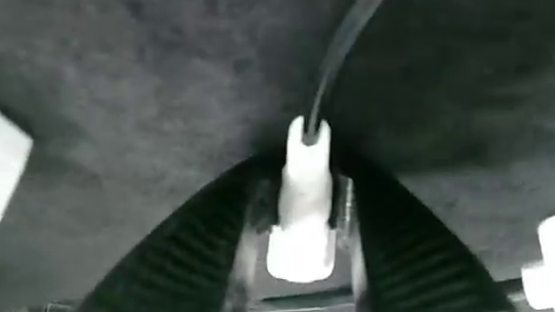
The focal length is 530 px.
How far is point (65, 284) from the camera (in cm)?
20.3
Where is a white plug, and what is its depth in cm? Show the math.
Location: (303, 226)
Opposite edges: (278, 198), (332, 202)
Size in the image = sqrt((332 - 278)^2 + (202 - 198)^2) = 54 px
Real size ≈ 1.2 cm
Depth = focal length * real size / size in the image = 530 * 1.2 / 54 = 11.8 cm
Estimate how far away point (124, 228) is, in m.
0.154
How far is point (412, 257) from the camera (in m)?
0.094
